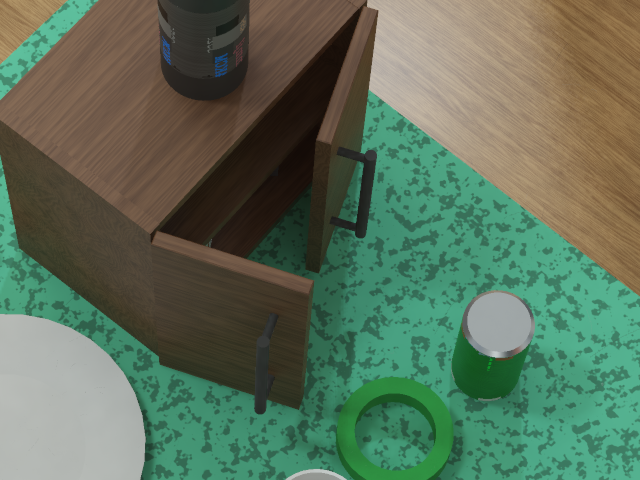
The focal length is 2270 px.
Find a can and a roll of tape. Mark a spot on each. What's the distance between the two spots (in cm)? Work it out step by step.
Can: at (492, 345), depth ≈ 204.0 cm
Roll of tape: at (403, 395), depth ≈ 212.4 cm
Gap in the image plane ≈ 9.2 cm
Depth gap = 212.4 − 204.0 = 8.4 cm
Straight-line distance = √(gap in the image plane² + depth gap²) = √(9.2² + 8.4²) = 12.5 cm
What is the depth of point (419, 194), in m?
2.234
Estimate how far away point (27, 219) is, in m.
2.102
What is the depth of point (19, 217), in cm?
211.4
